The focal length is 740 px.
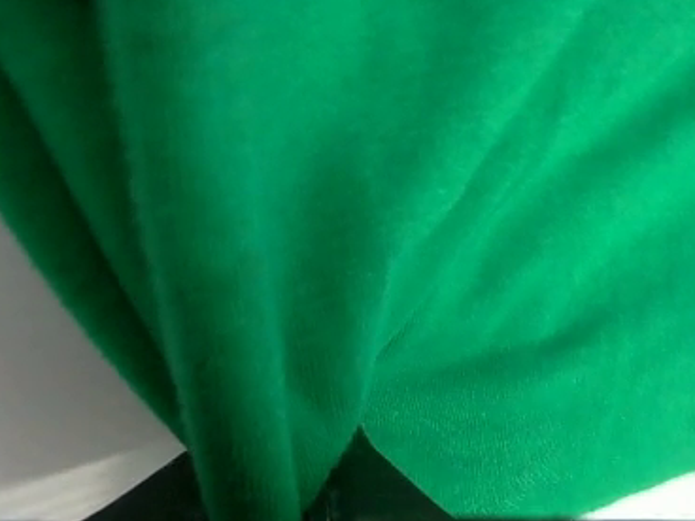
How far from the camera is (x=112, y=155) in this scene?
10.7 centimetres

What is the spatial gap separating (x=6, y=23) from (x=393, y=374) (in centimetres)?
9.0

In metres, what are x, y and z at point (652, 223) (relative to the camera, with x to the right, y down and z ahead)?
(0.068, -0.008, 0.167)

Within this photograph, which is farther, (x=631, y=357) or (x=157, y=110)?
(x=631, y=357)

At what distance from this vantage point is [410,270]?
5.31 inches

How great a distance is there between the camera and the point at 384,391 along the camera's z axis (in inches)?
5.74

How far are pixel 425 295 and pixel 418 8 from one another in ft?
0.166

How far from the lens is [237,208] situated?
109 millimetres

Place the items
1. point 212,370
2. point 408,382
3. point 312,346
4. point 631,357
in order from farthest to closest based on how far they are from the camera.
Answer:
point 631,357, point 408,382, point 312,346, point 212,370

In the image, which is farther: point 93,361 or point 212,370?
point 93,361

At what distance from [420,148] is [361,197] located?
13 mm

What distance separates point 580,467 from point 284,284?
4.22 inches

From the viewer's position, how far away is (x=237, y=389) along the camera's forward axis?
0.100m

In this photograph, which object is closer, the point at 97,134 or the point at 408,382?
the point at 97,134

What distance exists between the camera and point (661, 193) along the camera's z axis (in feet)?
0.538

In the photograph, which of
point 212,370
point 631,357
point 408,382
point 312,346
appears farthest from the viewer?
point 631,357

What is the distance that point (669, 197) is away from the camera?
166 mm

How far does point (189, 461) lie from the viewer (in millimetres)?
98

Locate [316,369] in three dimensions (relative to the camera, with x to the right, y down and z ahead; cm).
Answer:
(-0.5, 1.8, 12.2)

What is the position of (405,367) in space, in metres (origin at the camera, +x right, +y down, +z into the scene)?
(0.011, 0.021, 0.147)

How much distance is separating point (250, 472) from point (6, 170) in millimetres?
55

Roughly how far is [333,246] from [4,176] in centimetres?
5.1

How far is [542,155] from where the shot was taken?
5.63 inches
